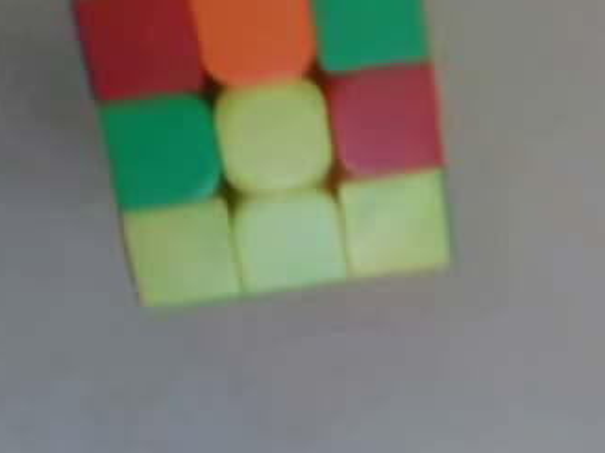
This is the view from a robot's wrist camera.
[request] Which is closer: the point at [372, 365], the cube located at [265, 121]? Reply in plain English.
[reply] Checking the point at [372, 365] against the cube located at [265, 121], the one with less depth is the cube located at [265, 121].
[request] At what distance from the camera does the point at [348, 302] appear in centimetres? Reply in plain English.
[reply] The point at [348, 302] has a depth from the camera of 26 centimeters.
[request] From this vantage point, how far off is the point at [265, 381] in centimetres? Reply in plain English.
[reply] Measured from the camera, the point at [265, 381] is 27 centimeters away.
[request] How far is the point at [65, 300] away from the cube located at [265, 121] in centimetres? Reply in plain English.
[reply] As the crow flies, the point at [65, 300] to the cube located at [265, 121] is 9 centimeters.
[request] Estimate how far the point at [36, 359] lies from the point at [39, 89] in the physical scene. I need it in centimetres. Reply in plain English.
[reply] The actual distance between the point at [39, 89] and the point at [36, 359] is close to 6 centimeters.
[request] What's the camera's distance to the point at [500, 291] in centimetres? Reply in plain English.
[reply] Seen from the camera, the point at [500, 291] lies at a depth of 26 centimeters.
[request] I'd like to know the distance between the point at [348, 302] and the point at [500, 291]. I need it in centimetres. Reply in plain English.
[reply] The distance separating the point at [348, 302] and the point at [500, 291] is roughly 4 centimeters.
